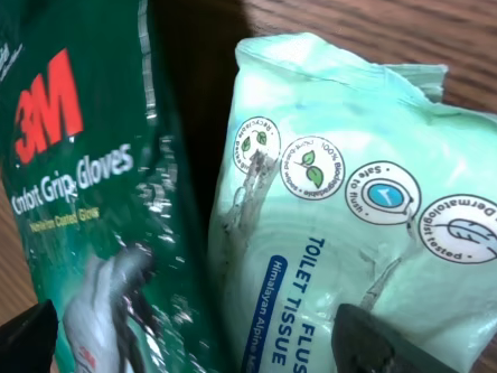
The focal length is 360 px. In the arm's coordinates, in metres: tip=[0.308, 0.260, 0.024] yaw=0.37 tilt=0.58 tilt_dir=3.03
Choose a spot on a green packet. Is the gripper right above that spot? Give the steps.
Green packet: pixel (81, 106)
Going straight down, the gripper lands at: (195, 321)
Gap right in the image ~ -0.047 m
Gap up in the image ~ 0.056 m
Image right, in the arm's axes = (cos(yaw), sin(yaw)) = (cos(0.37), sin(0.37)) = (0.932, 0.362)
Image up, in the arm's axes = (-sin(yaw), cos(yaw)) = (-0.362, 0.932)
Move = gap right * image right + gap up * image up = -0.047 * (0.932, 0.362) + 0.056 * (-0.362, 0.932) = (-0.064, 0.035) m
Target = tip + move = (0.308, 0.260) + (-0.064, 0.035) = (0.244, 0.295) m
Distance to move = sqrt((-0.064)**2 + 0.035**2) = 0.073 m
Lined up (within 0.02 m)? 0.073 >= 0.02, so no
